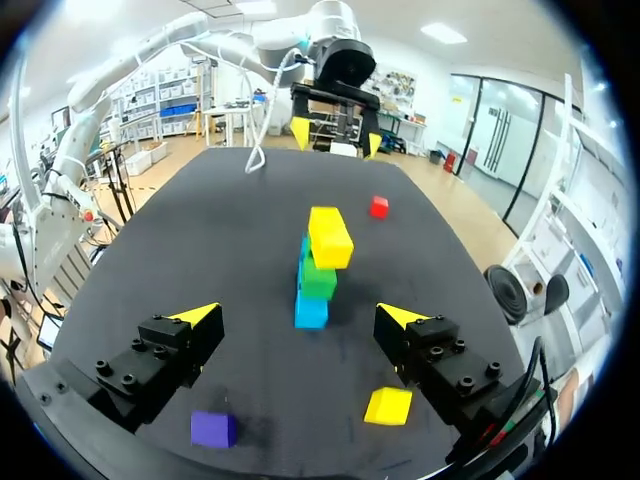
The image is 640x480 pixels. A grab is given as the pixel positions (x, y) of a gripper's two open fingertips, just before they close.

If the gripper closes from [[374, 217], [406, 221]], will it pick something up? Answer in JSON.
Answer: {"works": false, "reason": "slips"}

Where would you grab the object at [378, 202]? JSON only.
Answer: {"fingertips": [[364, 207], [389, 213]]}

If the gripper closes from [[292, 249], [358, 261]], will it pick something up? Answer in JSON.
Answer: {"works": true}

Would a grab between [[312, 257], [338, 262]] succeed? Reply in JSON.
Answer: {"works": false, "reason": "too_narrow"}

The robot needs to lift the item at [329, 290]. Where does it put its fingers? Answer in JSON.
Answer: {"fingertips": [[294, 254], [355, 264]]}

